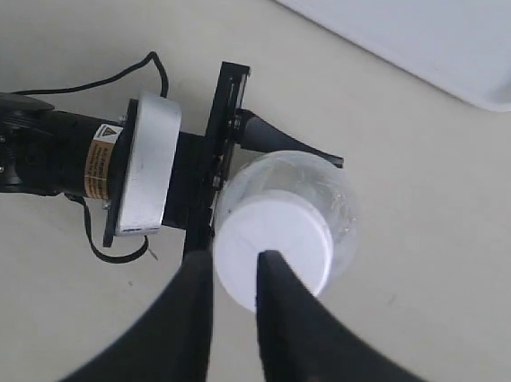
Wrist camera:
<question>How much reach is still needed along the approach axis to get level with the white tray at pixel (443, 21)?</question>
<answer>27.3 centimeters</answer>
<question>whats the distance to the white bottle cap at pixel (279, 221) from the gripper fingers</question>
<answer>3.9 centimeters</answer>
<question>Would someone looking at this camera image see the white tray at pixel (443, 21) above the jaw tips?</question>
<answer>Yep</answer>
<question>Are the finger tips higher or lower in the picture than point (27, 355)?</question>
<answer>Higher</answer>
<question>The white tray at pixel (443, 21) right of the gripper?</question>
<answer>Yep</answer>
